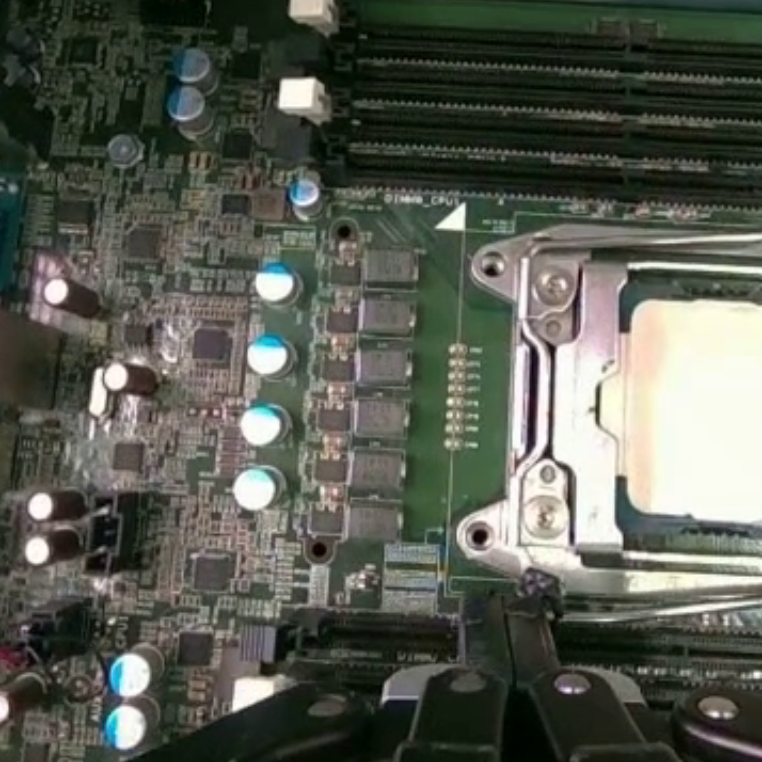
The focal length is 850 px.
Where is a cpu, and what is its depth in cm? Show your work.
Position in the image: (726, 415)
Edges: (708, 520), (717, 302)
Size in pixels = sqrt((717 - 708)**2 + (520 - 302)**2) = 218 px
Real size ~ 4.3 cm
Distance = focal length * real size / size in pixels = 850 * 4.3 / 218 = 16.8 cm
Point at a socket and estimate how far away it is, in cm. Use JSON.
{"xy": [524, 415], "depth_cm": 17.2}
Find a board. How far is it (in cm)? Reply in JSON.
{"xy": [173, 265], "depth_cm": 18.2}
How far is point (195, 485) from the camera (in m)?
0.173
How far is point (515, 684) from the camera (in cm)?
11.8
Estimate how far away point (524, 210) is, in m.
0.185
